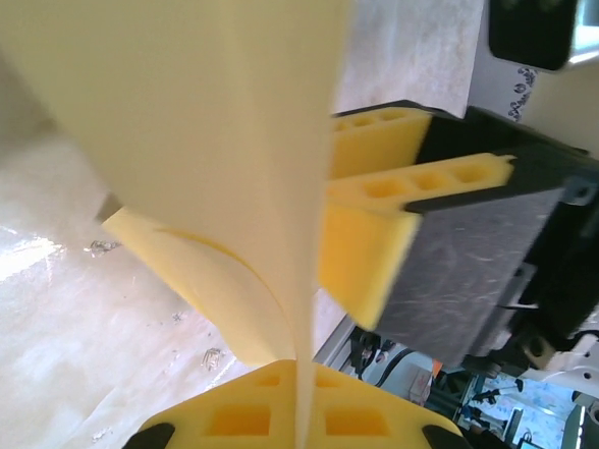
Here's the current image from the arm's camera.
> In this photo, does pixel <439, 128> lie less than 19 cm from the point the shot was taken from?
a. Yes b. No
a. Yes
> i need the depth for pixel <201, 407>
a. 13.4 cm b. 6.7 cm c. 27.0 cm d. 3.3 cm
b. 6.7 cm
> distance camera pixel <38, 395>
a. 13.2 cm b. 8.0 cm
a. 13.2 cm
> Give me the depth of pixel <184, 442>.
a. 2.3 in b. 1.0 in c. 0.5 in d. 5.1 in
a. 2.3 in
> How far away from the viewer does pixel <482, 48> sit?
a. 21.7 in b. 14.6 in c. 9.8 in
a. 21.7 in
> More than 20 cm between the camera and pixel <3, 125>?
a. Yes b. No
b. No
